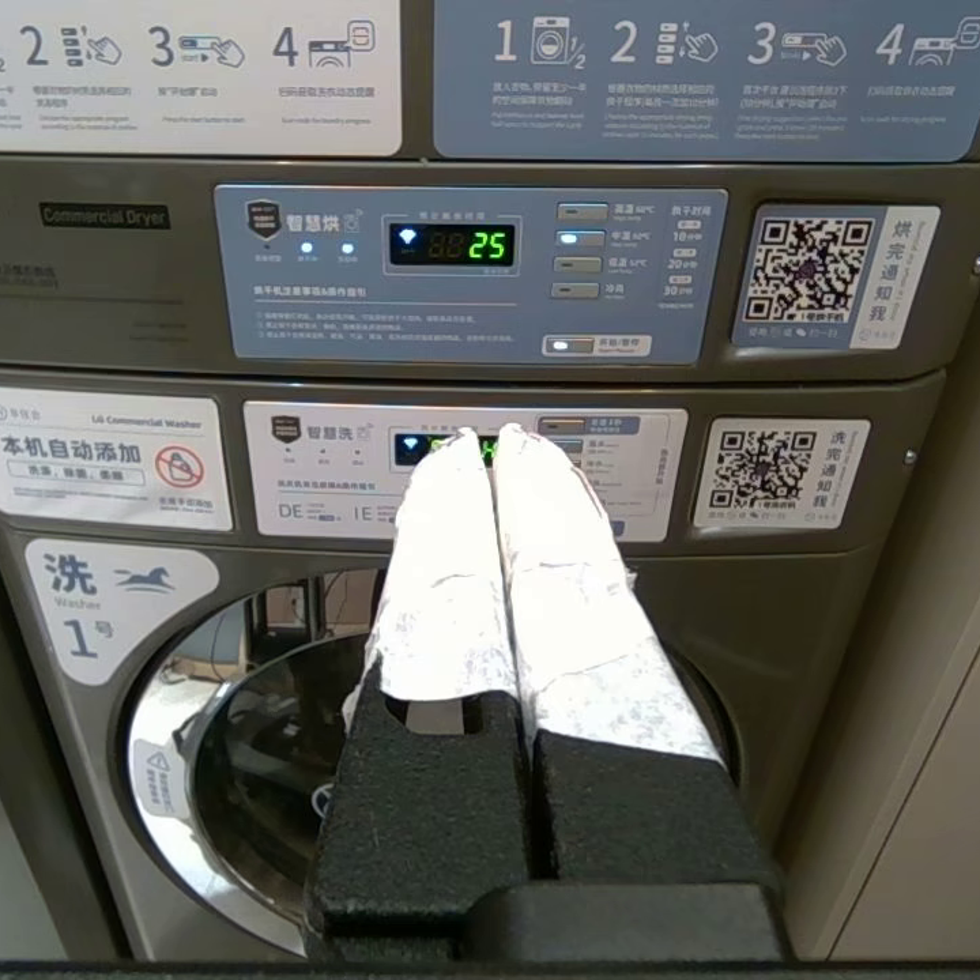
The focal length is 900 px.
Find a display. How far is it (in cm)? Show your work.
Pixel: (421, 242)
Edge pixels: (388, 243), (513, 245)
Size in pixels = sqrt((513 - 388)**2 + (245 - 243)**2) = 125 px
Physical size ~ 7.0 cm
Distance from the camera = focal length * physical size / size in pixels = 900 * 7.0 / 125 = 50.4 cm
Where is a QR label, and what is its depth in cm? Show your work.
Pixel: (777, 460)
Edge pixels: (704, 474), (856, 474)
Size in pixels = 856 - 704 = 152 px
Physical size ~ 10.3 cm
Distance from the camera = focal length * physical size / size in pixels = 900 * 10.3 / 152 = 61.0 cm
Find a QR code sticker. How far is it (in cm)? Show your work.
Pixel: (814, 249)
Edge pixels: (751, 269), (863, 271)
Size in pixels = sqrt((863 - 751)**2 + (271 - 269)**2) = 112 px
Physical size ~ 6.4 cm
Distance from the camera = focal length * physical size / size in pixels = 900 * 6.4 / 112 = 51.4 cm
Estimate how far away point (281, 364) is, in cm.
55.1
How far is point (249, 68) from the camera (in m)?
0.457
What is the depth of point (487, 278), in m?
0.513
